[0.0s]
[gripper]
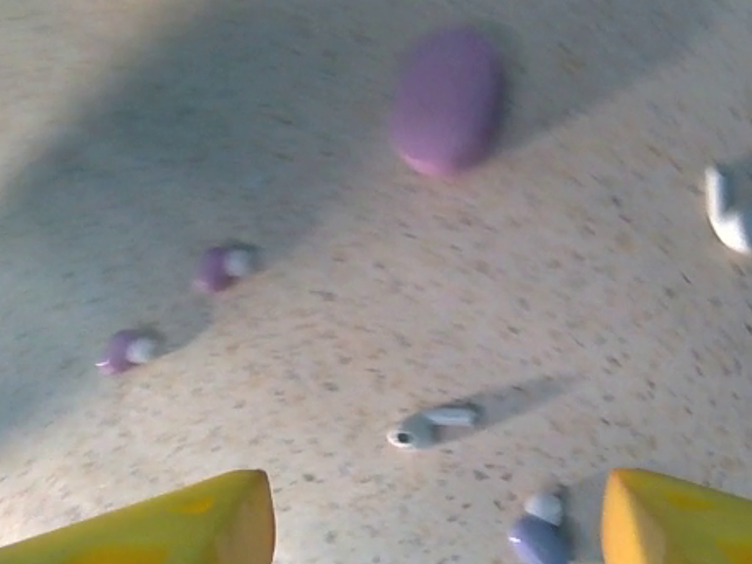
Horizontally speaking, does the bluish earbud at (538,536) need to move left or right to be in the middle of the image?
left

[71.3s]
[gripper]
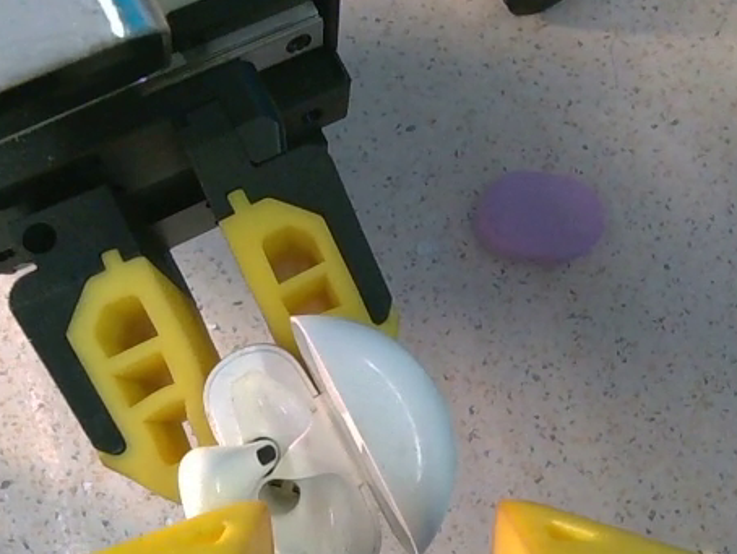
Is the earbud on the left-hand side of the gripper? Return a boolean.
true

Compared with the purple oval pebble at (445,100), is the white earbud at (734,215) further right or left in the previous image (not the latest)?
right

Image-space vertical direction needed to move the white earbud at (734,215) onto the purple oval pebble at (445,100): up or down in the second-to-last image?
up

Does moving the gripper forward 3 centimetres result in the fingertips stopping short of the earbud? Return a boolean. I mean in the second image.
false

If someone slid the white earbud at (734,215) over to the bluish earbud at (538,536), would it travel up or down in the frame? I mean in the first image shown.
down

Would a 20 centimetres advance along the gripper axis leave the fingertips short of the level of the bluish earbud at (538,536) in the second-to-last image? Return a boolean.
false

